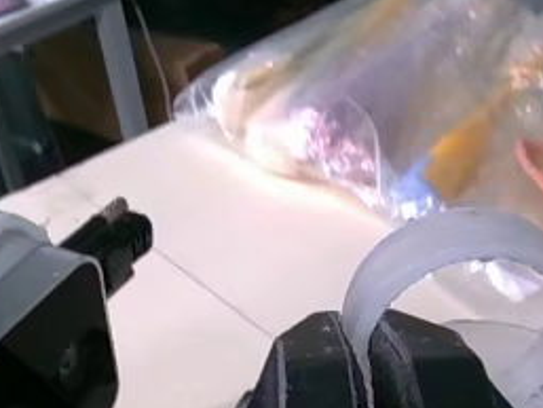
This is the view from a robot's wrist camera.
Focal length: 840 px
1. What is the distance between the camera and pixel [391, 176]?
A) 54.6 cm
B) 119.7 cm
A
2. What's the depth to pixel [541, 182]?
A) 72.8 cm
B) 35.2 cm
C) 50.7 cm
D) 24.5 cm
C
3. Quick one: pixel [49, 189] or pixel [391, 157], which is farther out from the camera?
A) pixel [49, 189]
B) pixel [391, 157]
A
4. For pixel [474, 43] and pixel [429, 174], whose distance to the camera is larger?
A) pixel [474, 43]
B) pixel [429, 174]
A
